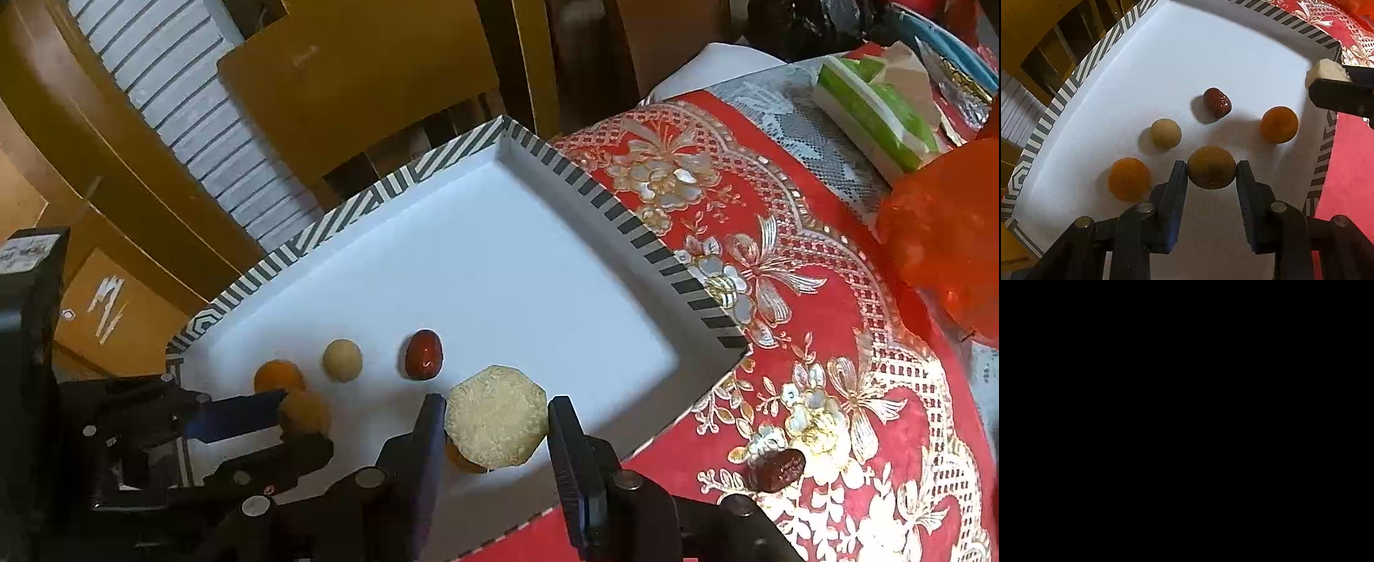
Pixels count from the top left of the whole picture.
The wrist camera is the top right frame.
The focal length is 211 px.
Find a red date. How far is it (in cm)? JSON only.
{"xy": [1216, 102], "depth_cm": 17.7}
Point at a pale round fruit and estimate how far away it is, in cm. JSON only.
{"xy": [1165, 133], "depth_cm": 15.7}
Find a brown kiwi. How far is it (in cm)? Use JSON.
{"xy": [1211, 167], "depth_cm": 11.0}
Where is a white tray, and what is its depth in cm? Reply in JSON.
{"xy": [1234, 45], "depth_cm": 22.6}
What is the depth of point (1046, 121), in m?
0.135
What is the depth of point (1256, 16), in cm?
23.3
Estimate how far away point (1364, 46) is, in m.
0.277
